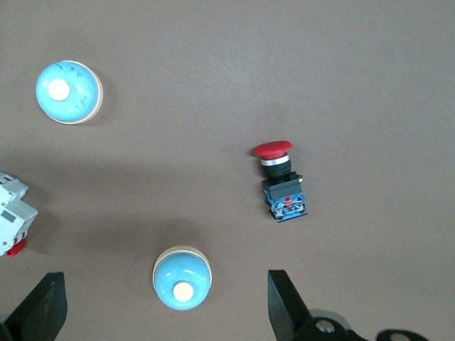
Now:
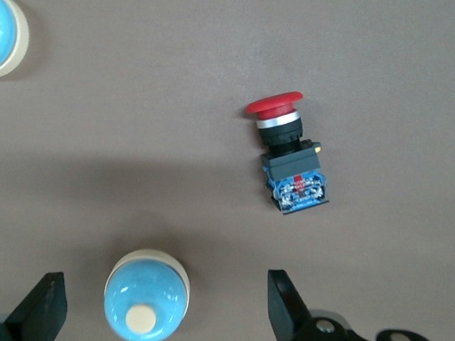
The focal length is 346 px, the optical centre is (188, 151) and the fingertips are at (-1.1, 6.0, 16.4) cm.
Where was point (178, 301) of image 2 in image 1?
[206, 280]
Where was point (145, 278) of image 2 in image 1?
[184, 265]
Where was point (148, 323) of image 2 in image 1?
[188, 294]
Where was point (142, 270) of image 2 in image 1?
[182, 259]
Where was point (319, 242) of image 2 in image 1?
[300, 241]
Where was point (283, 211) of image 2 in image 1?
[277, 220]
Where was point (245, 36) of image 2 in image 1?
[253, 101]
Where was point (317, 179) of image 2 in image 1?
[300, 199]
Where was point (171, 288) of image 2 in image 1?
[201, 272]
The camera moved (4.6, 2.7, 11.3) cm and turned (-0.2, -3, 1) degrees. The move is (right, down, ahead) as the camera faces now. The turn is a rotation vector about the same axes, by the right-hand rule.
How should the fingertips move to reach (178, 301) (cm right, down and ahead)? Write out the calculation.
Match in image 1: (206, 280)
Lens distortion: small
Corrected for the turn = (206, 280) rotated by (0.2, 3, -1) degrees = (226, 279)
Parallax in x = 226 - 178 = 48 px
Pixels from centre = 226 - 188 = 38 px
Depth = (focal length * move right - pixels from centre * move ahead) / parallax = (346 * 4.6 - 38 * 11.3) / 48 = (1591.6 - 429.4) / 48 = 1162.2 / 48 = 24.2 cm
Right of the camera = (x - centre x) * depth / focal length = (178 - 188) * 24.2 / 346 = -0.7 cm
Down from the camera = (y - centre y) * depth / focal length = (301 - 151) * 24.2 / 346 = 10.5 cm
Offset = (right, down, depth) - fingertips = (-0.7, 10.5, 24.2) - (-1.1, 6.0, 16.4) = (0.4, 4.5, 7.8) cm
Between the fingers? no
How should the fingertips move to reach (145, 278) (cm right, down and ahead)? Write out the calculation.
Match in image 1: (184, 265)
Lens distortion: small
Corrected for the turn = (184, 265) rotated by (0.2, 3, -1) degrees = (204, 264)
Parallax in x = 204 - 145 = 59 px
Pixels from centre = 204 - 188 = 16 px
Depth = (focal length * move right - pixels from centre * move ahead) / parallax = (346 * 4.6 - 16 * 11.3) / 59 = (1591.6 - 180.8) / 59 = 1410.8 / 59 = 23.9 cm
Right of the camera = (x - centre x) * depth / focal length = (145 - 188) * 23.9 / 346 = -3.0 cm
Down from the camera = (y - centre y) * depth / focal length = (278 - 151) * 23.9 / 346 = 8.8 cm
Offset = (right, down, depth) - fingertips = (-3.0, 8.8, 23.9) - (-1.1, 6.0, 16.4) = (-1.9, 2.8, 7.5) cm
Between the fingers? no
